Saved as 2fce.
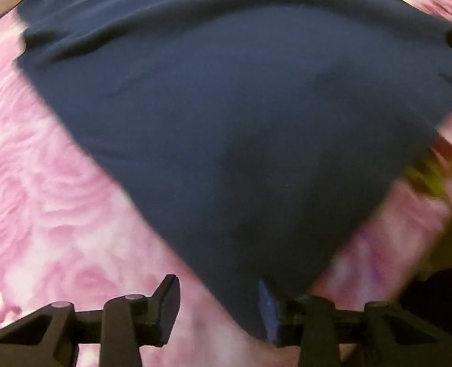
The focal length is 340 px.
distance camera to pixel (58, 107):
323 mm.
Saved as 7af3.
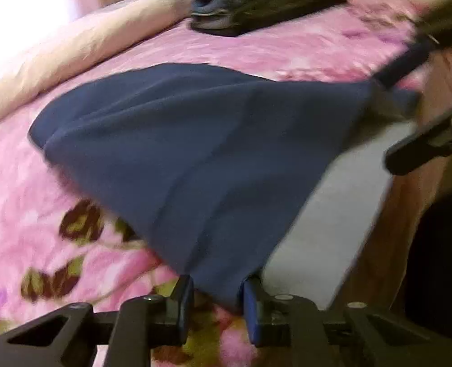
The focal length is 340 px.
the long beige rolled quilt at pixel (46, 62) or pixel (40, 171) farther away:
The long beige rolled quilt at pixel (46, 62).
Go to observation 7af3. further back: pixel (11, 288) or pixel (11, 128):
Pixel (11, 128).
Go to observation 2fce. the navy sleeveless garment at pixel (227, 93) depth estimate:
295 mm.
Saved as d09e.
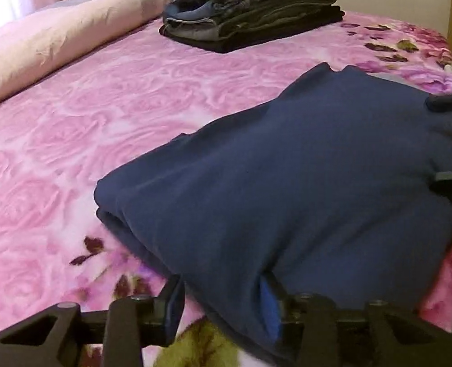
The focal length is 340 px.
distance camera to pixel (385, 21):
677 mm.
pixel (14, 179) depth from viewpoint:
326 mm.
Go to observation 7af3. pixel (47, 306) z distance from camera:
183 mm.
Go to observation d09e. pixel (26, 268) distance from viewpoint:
219 mm.
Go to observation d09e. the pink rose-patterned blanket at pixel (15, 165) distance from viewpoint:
352 mm.
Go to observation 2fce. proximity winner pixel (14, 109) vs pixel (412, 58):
Pixel (412, 58).
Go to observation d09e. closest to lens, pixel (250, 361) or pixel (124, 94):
Pixel (250, 361).
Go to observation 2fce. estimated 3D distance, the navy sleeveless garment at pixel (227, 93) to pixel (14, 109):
264 mm.
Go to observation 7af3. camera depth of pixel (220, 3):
636 mm.
